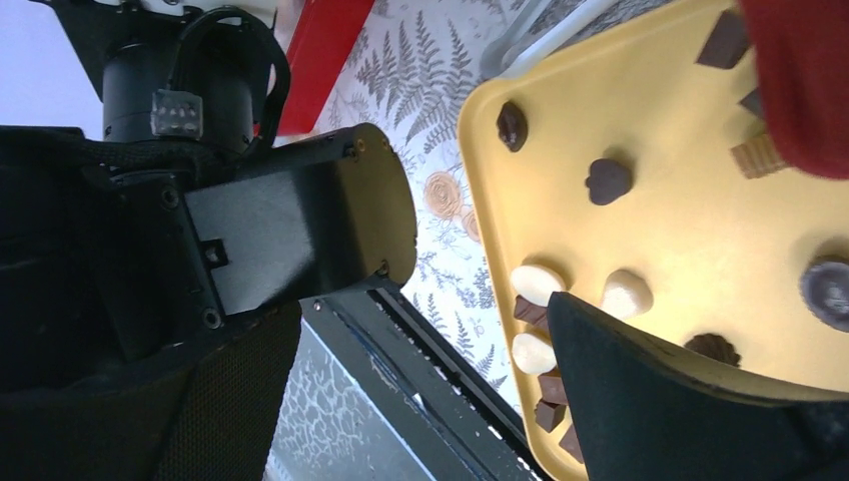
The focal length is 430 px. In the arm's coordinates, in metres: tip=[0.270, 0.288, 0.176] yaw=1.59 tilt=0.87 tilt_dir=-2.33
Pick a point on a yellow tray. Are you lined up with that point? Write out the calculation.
Yellow tray: pixel (720, 234)
Where the gripper would land if lowered straight down: (602, 211)
Gap right in the picture ≈ 0.064 m
Gap up in the picture ≈ -0.004 m
Picture right, in the arm's axes = (cos(yaw), sin(yaw)) = (cos(1.59), sin(1.59)) = (-0.019, 1.000)
Picture up, in the arm's axes = (-sin(yaw), cos(yaw)) = (-1.000, -0.019)
Move = gap right × picture right + gap up × picture up = 0.064 × (-0.019, 1.000) + (-0.004) × (-1.000, -0.019) = (0.003, 0.064) m
New position = tip + move = (0.270, 0.288) + (0.003, 0.064) = (0.273, 0.352) m
Length of the move = √(0.003² + 0.064²) = 0.064 m
Lined up (within 0.02 m)? 0.064 ≥ 0.02, so no
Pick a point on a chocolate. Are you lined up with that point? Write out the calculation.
Chocolate: pixel (511, 122)
Where the gripper would land if lowered straight down: (602, 211)
Gap right in the picture ≈ -0.061 m
Gap up in the picture ≈ 0.053 m
Picture right, in the arm's axes = (cos(yaw), sin(yaw)) = (cos(1.59), sin(1.59)) = (-0.019, 1.000)
Picture up, in the arm's axes = (-sin(yaw), cos(yaw)) = (-1.000, -0.019)
Move = gap right × picture right + gap up × picture up = -0.061 × (-0.019, 1.000) + 0.053 × (-1.000, -0.019) = (-0.052, -0.062) m
New position = tip + move = (0.270, 0.288) + (-0.052, -0.062) = (0.218, 0.226) m
Length of the move = √((-0.052)² + (-0.062)²) = 0.081 m
Lined up (within 0.02 m)? 0.081 ≥ 0.02, so no
